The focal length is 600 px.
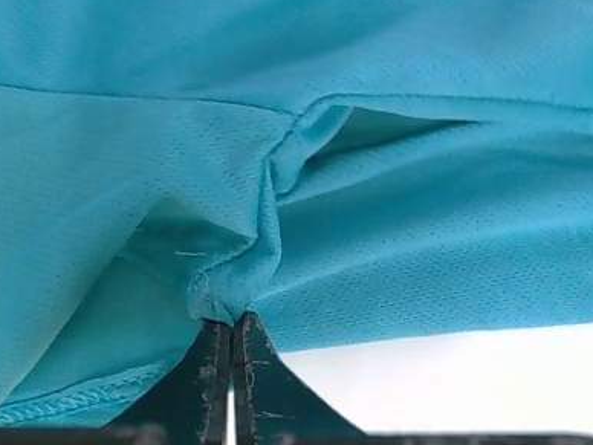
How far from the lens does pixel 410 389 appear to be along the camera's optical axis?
7.52 inches

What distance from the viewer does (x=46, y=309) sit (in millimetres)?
143

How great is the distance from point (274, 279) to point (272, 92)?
50 mm

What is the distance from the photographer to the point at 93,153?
0.144 metres

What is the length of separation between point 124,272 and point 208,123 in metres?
0.047

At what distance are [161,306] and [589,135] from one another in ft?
0.422

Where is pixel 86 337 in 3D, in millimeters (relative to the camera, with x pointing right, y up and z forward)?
(-57, -31, 156)

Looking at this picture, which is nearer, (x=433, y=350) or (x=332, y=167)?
(x=332, y=167)

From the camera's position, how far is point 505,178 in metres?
0.173

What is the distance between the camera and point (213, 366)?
103 mm

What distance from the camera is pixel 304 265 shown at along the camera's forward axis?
16.4 cm

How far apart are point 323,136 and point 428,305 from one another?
6.2 centimetres

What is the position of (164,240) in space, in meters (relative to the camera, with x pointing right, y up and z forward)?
(-0.035, -0.004, 0.153)

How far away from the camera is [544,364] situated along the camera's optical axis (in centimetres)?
19.8

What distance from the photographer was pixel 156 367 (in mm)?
156

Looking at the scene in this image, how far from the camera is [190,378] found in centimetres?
9.7

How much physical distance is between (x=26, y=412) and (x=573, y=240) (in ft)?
0.535

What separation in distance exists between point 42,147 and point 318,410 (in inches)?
3.90

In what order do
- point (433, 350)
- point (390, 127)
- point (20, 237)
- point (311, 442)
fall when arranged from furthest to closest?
point (433, 350)
point (390, 127)
point (20, 237)
point (311, 442)

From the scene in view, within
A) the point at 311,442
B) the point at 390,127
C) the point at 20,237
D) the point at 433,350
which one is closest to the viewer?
the point at 311,442

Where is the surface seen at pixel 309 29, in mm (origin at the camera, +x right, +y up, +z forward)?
(3, 48, 152)

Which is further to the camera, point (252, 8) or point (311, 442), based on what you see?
point (252, 8)

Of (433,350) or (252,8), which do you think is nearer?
(252,8)
